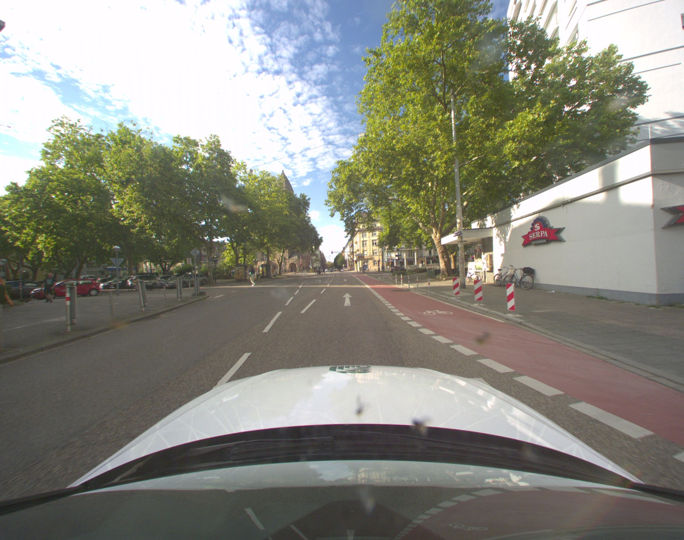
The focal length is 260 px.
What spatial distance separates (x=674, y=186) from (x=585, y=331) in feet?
17.5

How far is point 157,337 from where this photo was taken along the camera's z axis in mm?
5937

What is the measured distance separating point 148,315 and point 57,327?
215 cm

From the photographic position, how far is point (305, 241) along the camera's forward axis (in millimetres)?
56311

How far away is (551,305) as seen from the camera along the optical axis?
8061 mm

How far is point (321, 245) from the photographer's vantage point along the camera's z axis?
67589 mm

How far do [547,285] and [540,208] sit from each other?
134 inches

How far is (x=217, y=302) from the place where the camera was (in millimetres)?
12466

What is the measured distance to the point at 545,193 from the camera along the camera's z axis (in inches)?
432

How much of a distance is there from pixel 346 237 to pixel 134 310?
21.0 metres

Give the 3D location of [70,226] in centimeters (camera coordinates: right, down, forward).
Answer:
(-3136, -472, 2903)

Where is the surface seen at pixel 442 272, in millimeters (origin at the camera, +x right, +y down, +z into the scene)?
(8523, 342, 22678)

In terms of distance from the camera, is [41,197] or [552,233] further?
[41,197]

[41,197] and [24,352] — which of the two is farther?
[41,197]

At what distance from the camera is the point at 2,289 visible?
1202 centimetres

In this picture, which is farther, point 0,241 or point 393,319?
point 0,241

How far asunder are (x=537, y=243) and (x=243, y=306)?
13275 millimetres

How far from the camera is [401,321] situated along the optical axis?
280 inches

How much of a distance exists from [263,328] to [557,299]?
389 inches

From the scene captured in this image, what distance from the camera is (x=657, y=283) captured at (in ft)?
22.9

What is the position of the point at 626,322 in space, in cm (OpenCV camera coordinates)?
(630, 121, 576)

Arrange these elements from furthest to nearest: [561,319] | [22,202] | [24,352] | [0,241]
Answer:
[22,202]
[0,241]
[561,319]
[24,352]

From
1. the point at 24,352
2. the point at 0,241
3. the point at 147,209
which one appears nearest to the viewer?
the point at 24,352
